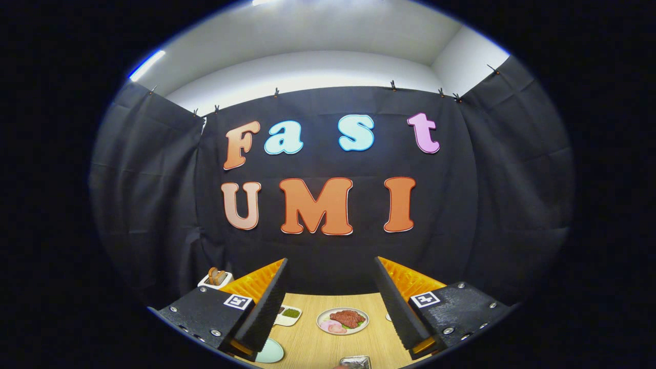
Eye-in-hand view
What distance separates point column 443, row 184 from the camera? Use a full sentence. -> From the look of it, point column 443, row 184 is 746 mm from the camera.
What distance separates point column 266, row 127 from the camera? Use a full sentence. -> From the look of it, point column 266, row 127 is 870 mm from the camera.
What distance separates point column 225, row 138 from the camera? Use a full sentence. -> From the look of it, point column 225, row 138 is 903 mm from the camera.
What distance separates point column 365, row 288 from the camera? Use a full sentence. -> From the look of it, point column 365, row 288 is 764 mm from the camera.
